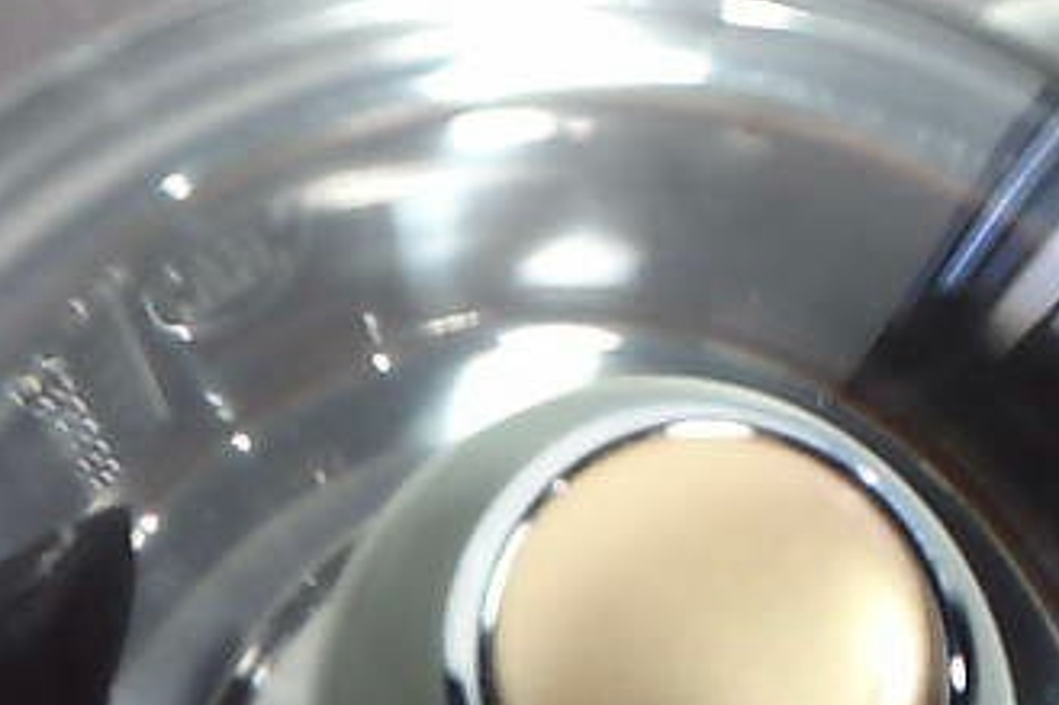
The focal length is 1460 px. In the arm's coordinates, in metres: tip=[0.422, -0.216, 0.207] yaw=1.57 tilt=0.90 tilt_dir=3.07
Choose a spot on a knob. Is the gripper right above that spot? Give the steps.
Knob: at (709, 655)
Spot straight below the gripper: (631, 548)
Error right in the image ≈ 0.006 m
Error up in the image ≈ -0.010 m
Image right, in the arm's axes = (cos(yaw), sin(yaw)) = (cos(1.57), sin(1.57)) = (0.001, 1.000)
Image up, in the arm's axes = (-sin(yaw), cos(yaw)) = (-1.000, 0.001)
Move = error right · image right + error up · image up = 0.006 · (0.001, 1.000) + (-0.010) · (-1.000, 0.001) = (0.010, 0.006) m
New position = tip + move = (0.422, -0.216) + (0.010, 0.006) = (0.432, -0.210) m
Distance to move = √(0.010² + 0.006²) = 0.012 m
Lined up (within 0.02 m)? 0.012 < 0.02, so yes
